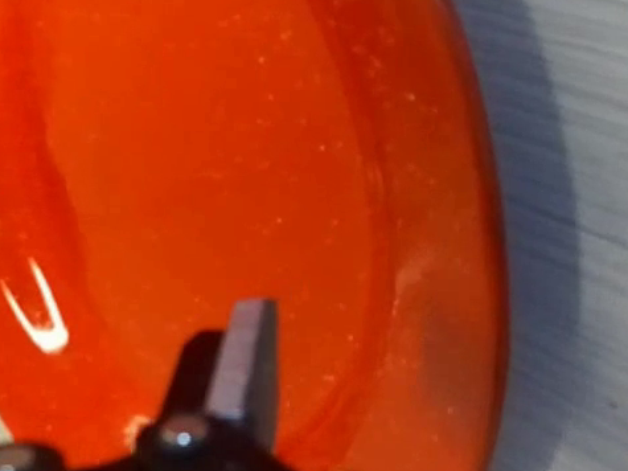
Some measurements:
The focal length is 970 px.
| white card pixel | Not found. |
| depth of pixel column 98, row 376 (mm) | 312 |
